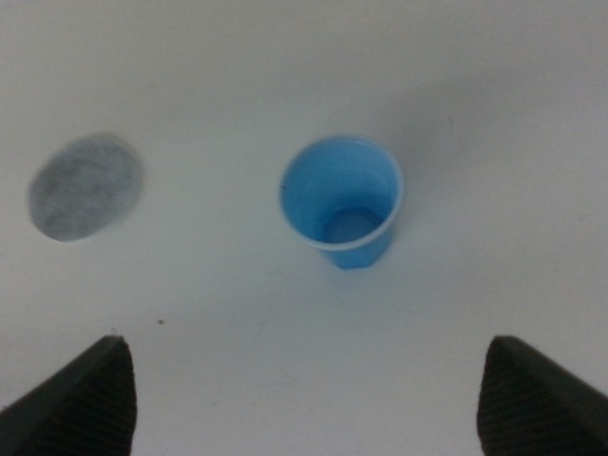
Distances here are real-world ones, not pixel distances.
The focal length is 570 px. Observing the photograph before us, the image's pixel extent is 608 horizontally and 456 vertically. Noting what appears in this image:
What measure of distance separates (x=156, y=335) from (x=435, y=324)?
0.183 m

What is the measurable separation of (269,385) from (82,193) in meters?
0.213

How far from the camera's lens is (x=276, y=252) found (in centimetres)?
39.3

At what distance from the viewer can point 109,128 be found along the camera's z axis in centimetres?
46.4

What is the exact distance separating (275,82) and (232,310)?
7.22 inches

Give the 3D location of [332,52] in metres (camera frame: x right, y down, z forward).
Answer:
(0.022, -0.136, 0.449)

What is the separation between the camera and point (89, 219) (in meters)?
0.429

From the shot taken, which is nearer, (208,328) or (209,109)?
(208,328)

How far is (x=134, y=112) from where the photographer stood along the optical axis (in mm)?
465

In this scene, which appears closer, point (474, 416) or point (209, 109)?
point (474, 416)

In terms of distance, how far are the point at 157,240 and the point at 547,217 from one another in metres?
0.262

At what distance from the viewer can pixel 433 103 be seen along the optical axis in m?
0.413

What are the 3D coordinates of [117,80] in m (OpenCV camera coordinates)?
(-0.160, -0.127, 0.484)

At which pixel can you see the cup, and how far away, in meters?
(342,203), 0.381 meters

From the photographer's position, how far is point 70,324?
0.400 m

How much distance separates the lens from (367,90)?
0.429m

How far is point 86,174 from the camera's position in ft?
1.464
